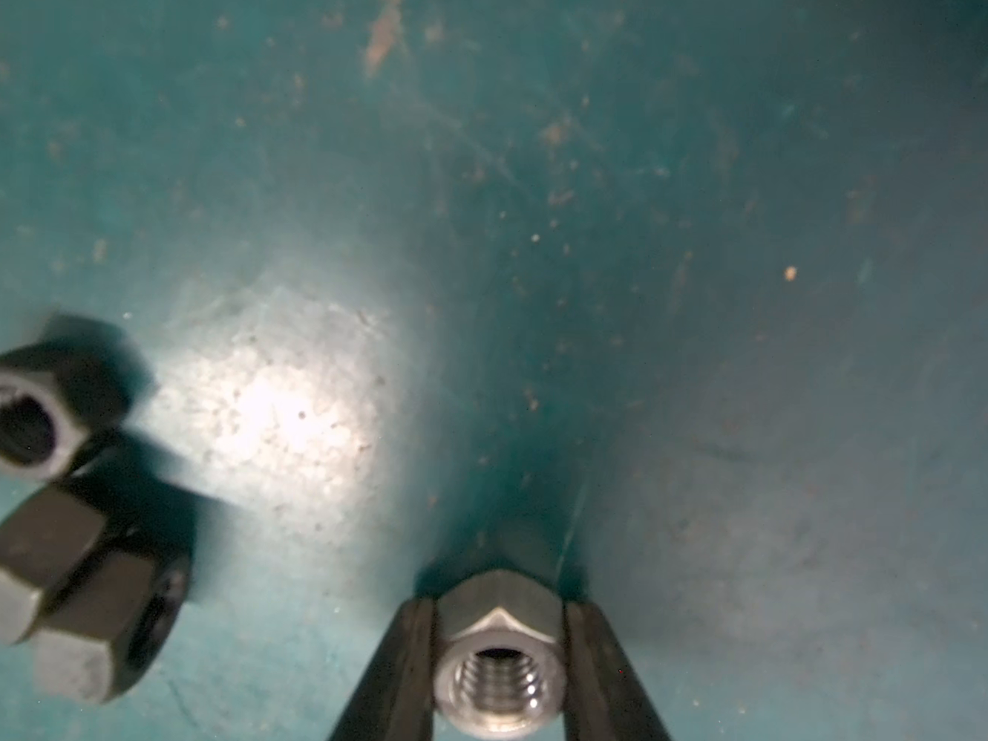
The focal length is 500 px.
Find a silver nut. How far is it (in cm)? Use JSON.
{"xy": [99, 639], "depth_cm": 7.3}
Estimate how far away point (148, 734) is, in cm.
10.5
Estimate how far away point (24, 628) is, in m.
0.071
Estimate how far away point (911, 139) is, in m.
0.072
